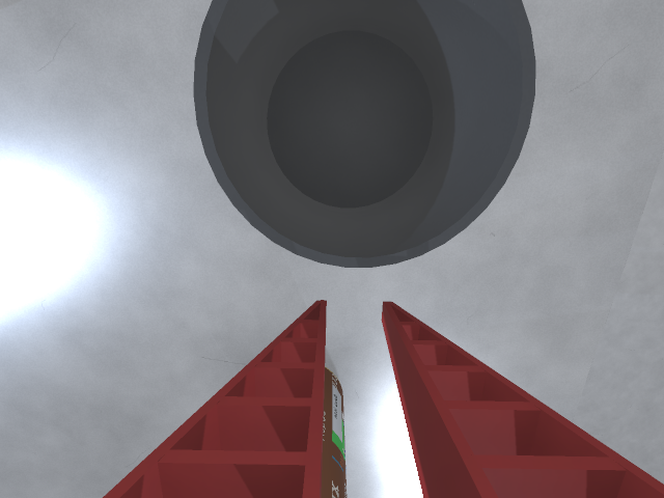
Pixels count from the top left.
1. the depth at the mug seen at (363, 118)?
Estimated at 14.6 cm.
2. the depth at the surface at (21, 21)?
Estimated at 13.9 cm.
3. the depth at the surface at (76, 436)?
Estimated at 21.0 cm.
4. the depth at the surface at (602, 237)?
Estimated at 16.6 cm.
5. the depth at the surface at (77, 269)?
Estimated at 17.4 cm.
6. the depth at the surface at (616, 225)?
Estimated at 16.4 cm.
